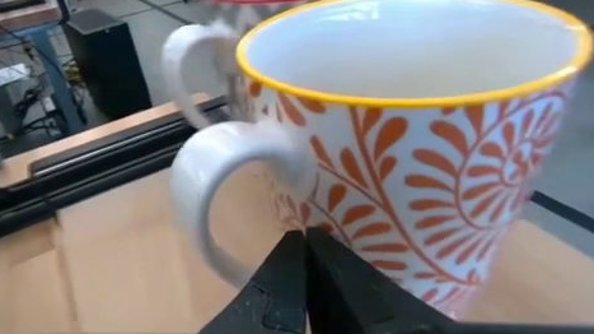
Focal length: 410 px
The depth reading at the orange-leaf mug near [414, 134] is 9.9 cm.
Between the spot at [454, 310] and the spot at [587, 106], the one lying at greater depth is the spot at [587, 106].
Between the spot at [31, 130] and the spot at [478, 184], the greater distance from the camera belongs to the spot at [31, 130].
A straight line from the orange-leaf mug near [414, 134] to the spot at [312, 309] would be 4.6 cm long.
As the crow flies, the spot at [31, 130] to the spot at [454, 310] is 259.2 cm.
